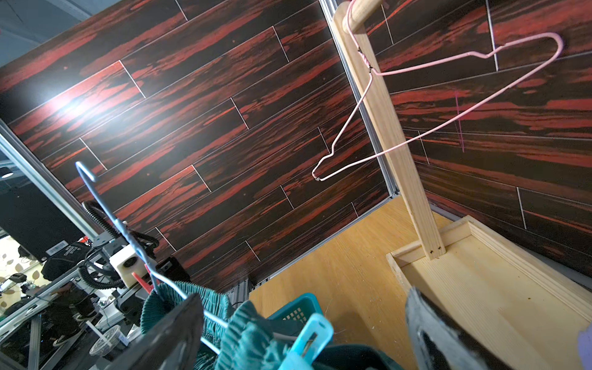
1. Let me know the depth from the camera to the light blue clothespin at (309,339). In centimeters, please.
11.9
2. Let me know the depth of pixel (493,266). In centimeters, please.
45.2
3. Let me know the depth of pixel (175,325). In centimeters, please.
8.3
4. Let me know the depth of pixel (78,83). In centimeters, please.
62.1
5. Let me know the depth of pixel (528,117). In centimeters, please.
33.8
